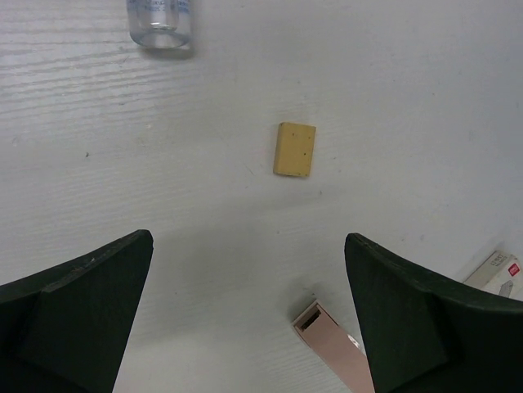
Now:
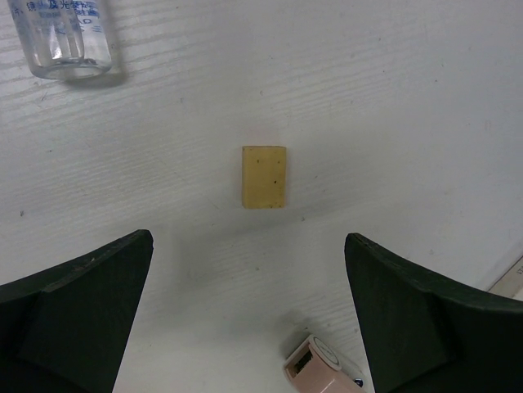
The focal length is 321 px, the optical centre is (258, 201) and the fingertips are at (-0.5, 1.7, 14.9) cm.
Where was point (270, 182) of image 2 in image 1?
[300, 153]
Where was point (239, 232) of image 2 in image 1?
[268, 196]
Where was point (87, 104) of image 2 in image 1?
[159, 70]
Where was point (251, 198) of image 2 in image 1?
[283, 165]
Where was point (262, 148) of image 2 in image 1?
[297, 125]
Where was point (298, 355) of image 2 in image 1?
[307, 315]
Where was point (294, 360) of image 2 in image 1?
[303, 319]
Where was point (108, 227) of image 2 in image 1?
[157, 177]
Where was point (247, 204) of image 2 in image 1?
[279, 169]
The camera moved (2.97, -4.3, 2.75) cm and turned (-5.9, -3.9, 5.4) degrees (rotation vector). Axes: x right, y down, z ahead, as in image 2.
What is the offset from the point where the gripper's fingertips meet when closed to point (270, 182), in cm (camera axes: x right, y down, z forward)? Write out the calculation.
Same point in image 1: (300, 153)
Lens distortion: small
Corrected for the turn = (300, 153) rotated by (5.9, 3.9, -5.4) degrees = (317, 113)
Disparity in y = 113 − 182 = -69 px
Pixels from centre = 113 − 201 = -88 px
Depth = (focal length × move down − pixels from centre × move ahead) / disparity = (321 × (-4.3) − (-88) × 2.75) / (-69) = (-1380.3 − (-242)) / (-69) = -1138.3 / (-69) = 16.5 cm
Right of the camera = (x − centre x) × depth / focal length = (270 − 258) × 16.5 / 321 = 0.6 cm
Down from the camera = (y − centre y) × depth / focal length = (182 − 201) × 16.5 / 321 = -1.0 cm
Offset = (right, down, depth) − fingertips = (0.6, -1.0, 16.5) − (-0.5, 1.7, 14.9) = (1.1, -2.7, 1.6) cm
Between the fingers? no
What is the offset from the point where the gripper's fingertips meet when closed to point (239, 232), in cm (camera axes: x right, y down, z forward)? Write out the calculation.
Same point in image 1: (268, 196)
Lens distortion: small
Corrected for the turn = (268, 196) rotated by (5.9, 3.9, -5.4) degrees = (288, 161)
Disparity in y = 161 − 232 = -71 px
Pixels from centre = 161 − 201 = -40 px
Depth = (focal length × move down − pixels from centre × move ahead) / disparity = (321 × (-4.3) − (-40) × 2.75) / (-71) = (-1380.3 − (-110)) / (-71) = -1270.3 / (-71) = 17.9 cm
Right of the camera = (x − centre x) × depth / focal length = (239 − 258) × 17.9 / 321 = -1.1 cm
Down from the camera = (y − centre y) × depth / focal length = (232 − 201) × 17.9 / 321 = 1.7 cm
Offset = (right, down, depth) − fingertips = (-1.1, 1.7, 17.9) − (-0.5, 1.7, 14.9) = (-0.6, 0.0, 3.0) cm
Between the fingers? no
